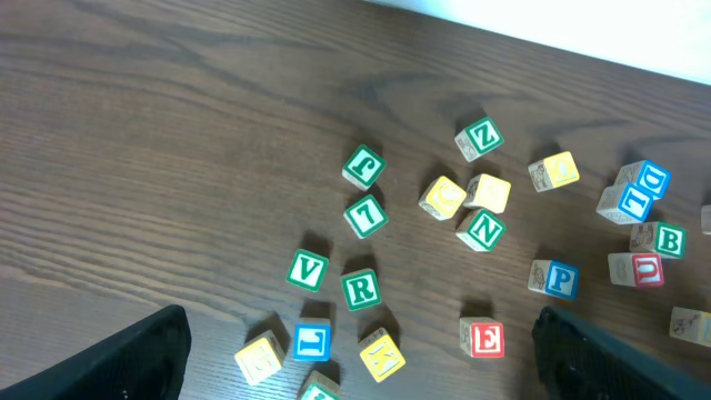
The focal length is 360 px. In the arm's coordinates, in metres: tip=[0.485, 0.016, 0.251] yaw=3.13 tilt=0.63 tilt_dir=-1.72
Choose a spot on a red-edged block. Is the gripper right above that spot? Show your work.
Red-edged block: pixel (482, 343)
Going straight down, the gripper lands at: (331, 279)
Gap right in the picture ≈ 0.136 m
Gap up in the picture ≈ -0.054 m
Picture right, in the arm's axes = (cos(yaw), sin(yaw)) = (cos(3.13), sin(3.13)) = (-1.000, 0.012)
Picture up, in the arm's axes = (-sin(yaw), cos(yaw)) = (-0.012, -1.000)
Move = gap right × picture right + gap up × picture up = 0.136 × (-1.000, 0.012) + (-0.054) × (-0.012, -1.000) = (-0.135, 0.056) m
New position = tip + move = (0.485, 0.016) + (-0.135, 0.056) = (0.350, 0.072) m
Length of the move = √((-0.135)² + 0.056²) = 0.146 m
Lined up (within 0.02 m)? 0.146 ≥ 0.02, so no
